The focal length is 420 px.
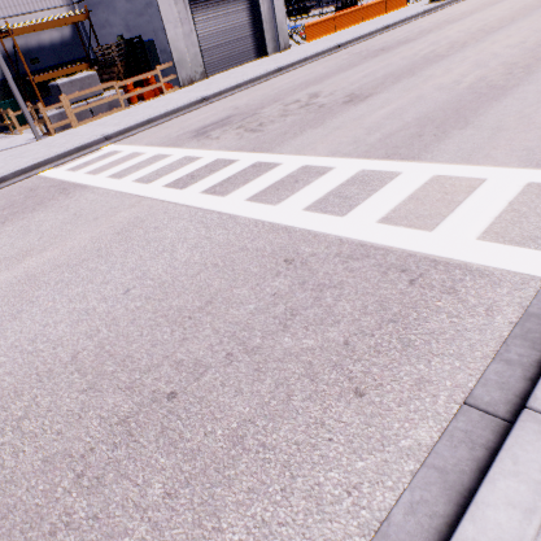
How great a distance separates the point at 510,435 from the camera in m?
2.75

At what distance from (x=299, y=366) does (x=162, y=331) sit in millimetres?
1853

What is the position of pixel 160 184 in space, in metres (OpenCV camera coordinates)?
(-2.66, -1.99, 10.07)

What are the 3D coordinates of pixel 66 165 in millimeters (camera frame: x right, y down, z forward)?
(-6882, -3456, 14081)

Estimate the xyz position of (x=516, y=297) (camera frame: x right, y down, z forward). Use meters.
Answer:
(2.49, 0.30, 4.34)

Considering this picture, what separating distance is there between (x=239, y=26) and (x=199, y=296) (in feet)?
79.4

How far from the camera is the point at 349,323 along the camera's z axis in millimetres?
4458

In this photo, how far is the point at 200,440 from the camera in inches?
136

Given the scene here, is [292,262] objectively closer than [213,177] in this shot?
Yes

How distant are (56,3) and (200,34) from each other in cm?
897

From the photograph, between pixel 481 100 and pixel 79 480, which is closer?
pixel 79 480

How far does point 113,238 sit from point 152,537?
19.7 ft

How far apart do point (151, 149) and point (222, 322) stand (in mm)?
10116

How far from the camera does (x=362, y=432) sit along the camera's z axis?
3266 mm

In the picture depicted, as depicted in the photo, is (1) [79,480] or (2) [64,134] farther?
(2) [64,134]

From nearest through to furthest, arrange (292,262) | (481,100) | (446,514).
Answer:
1. (446,514)
2. (292,262)
3. (481,100)

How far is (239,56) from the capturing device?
84.0ft

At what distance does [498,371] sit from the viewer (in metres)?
3.48

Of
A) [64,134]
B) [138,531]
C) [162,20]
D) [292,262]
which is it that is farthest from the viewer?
[162,20]

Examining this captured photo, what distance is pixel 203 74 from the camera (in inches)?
932

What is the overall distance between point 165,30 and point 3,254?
17299 mm

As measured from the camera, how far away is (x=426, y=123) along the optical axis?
9.91 m

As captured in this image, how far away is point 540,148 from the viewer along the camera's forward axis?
7.47 meters
